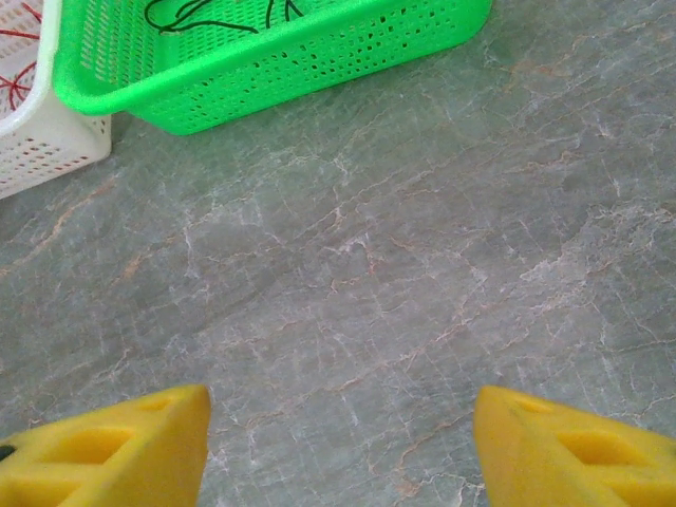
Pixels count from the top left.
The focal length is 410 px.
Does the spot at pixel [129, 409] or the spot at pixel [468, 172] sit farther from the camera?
the spot at pixel [468, 172]

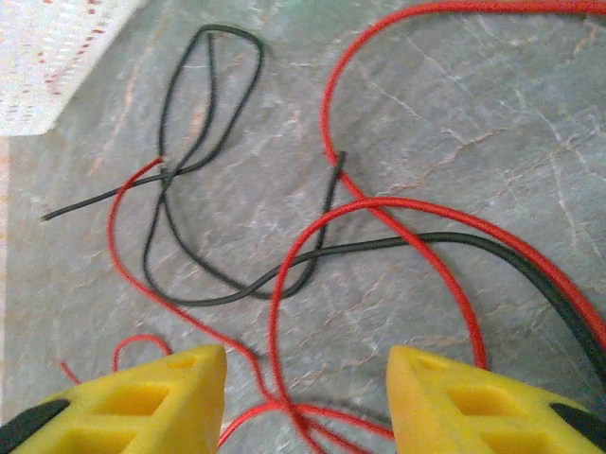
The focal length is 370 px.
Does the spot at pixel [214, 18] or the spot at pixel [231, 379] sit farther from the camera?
the spot at pixel [214, 18]

